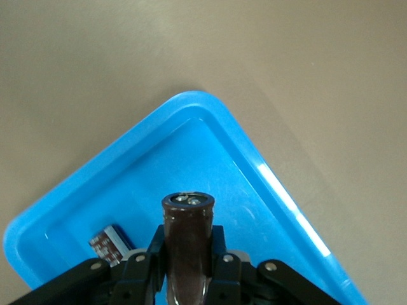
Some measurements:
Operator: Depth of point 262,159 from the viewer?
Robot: 227mm.
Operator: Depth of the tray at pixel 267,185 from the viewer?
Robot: 231mm.
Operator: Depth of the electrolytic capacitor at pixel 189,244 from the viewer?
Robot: 126mm.
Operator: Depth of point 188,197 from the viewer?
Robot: 143mm.
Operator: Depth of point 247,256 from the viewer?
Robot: 159mm.
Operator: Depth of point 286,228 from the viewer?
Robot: 261mm.
